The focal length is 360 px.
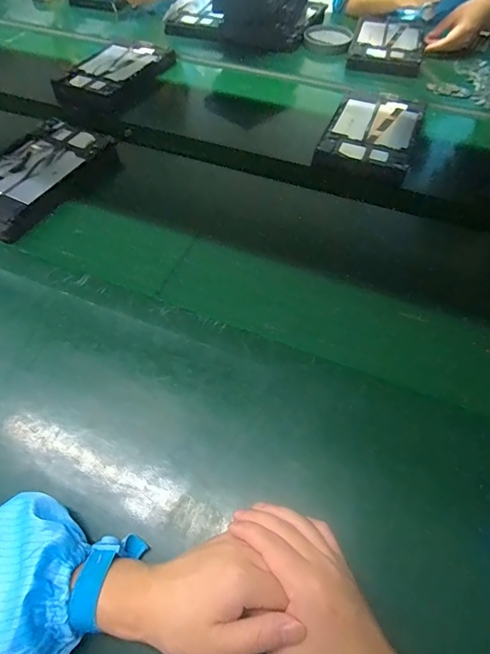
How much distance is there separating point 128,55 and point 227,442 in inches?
34.18

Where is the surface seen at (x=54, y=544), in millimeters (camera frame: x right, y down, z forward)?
(-138, 158, 263)

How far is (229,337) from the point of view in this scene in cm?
43.3

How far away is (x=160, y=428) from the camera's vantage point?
37.4 cm

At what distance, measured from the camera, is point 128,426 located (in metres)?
0.38

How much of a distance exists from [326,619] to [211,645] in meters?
0.08

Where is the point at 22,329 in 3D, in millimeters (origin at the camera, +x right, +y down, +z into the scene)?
(-271, 3, 443)

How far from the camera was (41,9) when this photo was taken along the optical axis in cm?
103.5

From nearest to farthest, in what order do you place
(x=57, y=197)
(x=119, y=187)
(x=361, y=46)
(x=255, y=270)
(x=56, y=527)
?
(x=56, y=527) → (x=255, y=270) → (x=57, y=197) → (x=119, y=187) → (x=361, y=46)

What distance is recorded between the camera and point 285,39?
832 mm

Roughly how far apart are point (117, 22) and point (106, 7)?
3.11 inches

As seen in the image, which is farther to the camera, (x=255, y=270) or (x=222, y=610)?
(x=255, y=270)

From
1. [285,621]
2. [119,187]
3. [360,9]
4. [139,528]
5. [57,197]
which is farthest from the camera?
[360,9]

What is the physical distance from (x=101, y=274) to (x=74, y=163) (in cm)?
25.1

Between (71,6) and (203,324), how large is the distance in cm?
115.3

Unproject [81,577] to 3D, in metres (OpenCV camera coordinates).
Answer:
(-0.120, 0.184, 0.266)

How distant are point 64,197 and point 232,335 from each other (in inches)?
15.10

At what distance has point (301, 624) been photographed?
0.24 meters

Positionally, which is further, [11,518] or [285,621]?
[11,518]

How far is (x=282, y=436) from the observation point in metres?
0.37

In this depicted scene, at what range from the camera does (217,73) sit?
94.9 centimetres

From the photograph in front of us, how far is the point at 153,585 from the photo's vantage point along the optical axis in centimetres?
26.4

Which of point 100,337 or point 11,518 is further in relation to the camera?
point 100,337
